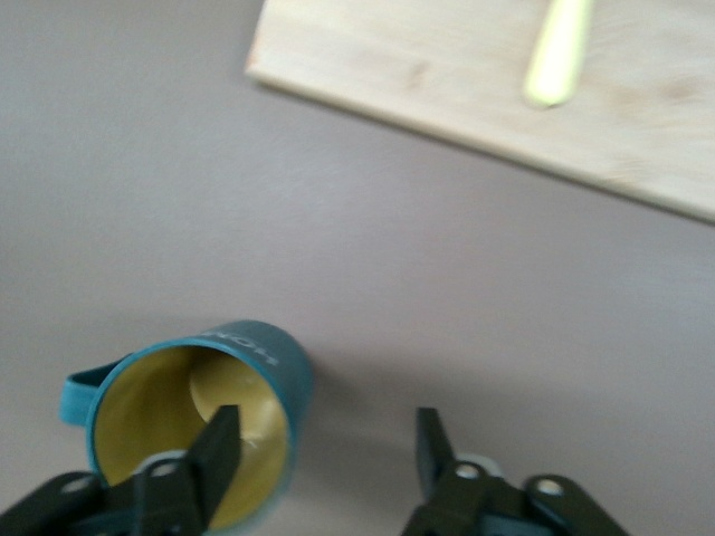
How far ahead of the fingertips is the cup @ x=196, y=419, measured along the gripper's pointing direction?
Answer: 9.2 cm.
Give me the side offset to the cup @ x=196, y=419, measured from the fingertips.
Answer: 8.7 cm to the left.
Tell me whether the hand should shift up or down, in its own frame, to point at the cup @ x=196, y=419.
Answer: Down.
